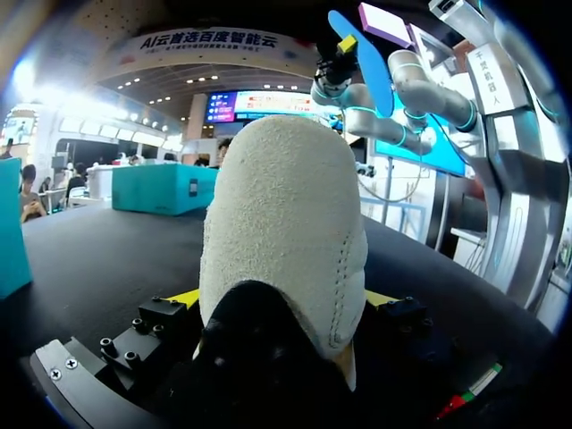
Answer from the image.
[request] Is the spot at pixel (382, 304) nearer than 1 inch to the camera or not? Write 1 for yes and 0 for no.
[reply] 0
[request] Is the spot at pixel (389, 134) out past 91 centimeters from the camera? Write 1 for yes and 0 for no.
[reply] 0
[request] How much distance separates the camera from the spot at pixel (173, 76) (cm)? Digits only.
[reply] 423.3
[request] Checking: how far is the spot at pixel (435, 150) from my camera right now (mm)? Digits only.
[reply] 1212
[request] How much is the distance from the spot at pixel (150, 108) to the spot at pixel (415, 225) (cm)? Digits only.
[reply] 860.4
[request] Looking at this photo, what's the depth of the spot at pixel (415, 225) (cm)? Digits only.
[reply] 249.4
